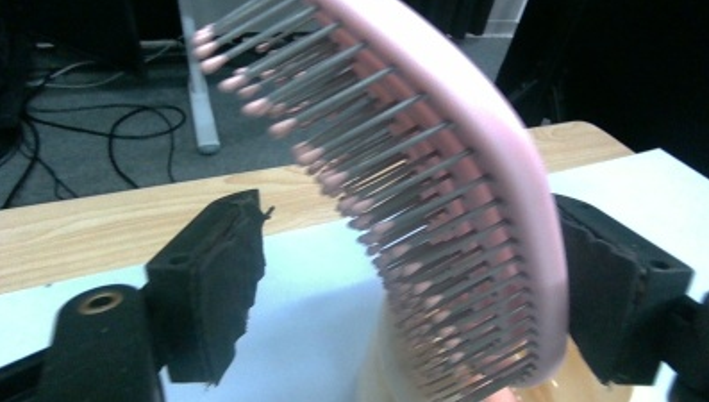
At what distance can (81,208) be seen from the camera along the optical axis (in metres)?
0.30

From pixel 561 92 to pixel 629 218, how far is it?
0.94m

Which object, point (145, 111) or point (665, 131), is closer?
point (665, 131)

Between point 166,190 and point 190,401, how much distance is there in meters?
0.19

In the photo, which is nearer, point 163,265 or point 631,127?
point 163,265

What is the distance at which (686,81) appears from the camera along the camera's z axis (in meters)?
0.84

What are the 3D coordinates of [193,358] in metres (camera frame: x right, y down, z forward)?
(-0.029, 0.028, 0.070)

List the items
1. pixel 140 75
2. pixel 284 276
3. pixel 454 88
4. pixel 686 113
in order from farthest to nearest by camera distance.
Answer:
pixel 140 75 → pixel 686 113 → pixel 284 276 → pixel 454 88

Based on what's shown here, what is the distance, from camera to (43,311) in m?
0.22

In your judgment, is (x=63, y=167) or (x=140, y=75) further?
(x=140, y=75)

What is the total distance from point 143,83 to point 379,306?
64.94 inches

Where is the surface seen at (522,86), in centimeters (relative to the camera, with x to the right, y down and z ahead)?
(56.0, -38.1, 128.2)

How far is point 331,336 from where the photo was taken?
0.23 m

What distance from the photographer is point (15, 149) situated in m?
1.22

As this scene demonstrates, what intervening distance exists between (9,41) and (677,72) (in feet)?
6.32

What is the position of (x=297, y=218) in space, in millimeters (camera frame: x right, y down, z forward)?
(-47, 15, 319)

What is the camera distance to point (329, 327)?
0.769 ft

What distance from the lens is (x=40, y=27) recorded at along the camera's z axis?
1343 mm

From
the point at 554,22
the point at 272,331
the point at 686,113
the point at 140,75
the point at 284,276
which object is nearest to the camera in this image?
the point at 272,331

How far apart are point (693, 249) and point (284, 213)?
0.35 metres

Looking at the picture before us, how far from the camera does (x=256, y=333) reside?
0.23 metres

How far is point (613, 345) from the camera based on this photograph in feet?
0.24

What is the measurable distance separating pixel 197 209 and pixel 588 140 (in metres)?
0.45
